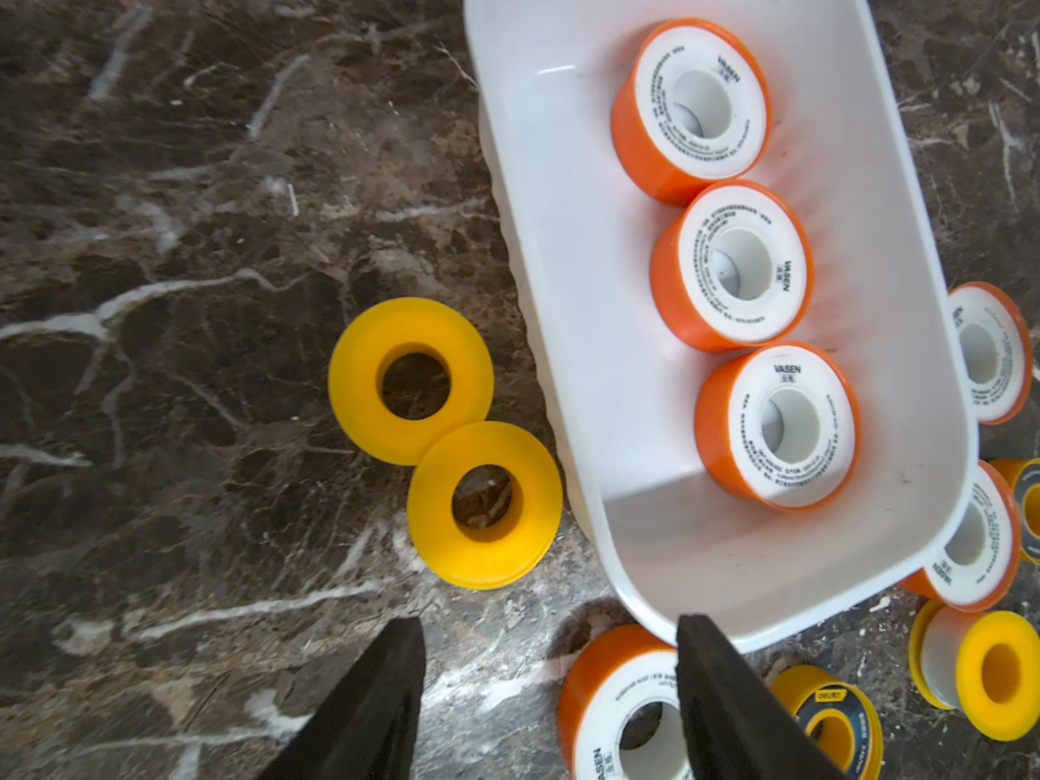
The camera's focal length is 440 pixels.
> Compared with the spot now at the image centre, does the spool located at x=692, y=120 slip out of the picture earlier or later when the camera turns left?
Earlier.
> For someone facing the lens head-on, which arm, left or right, could reach the spool without crossing their body?
Left.
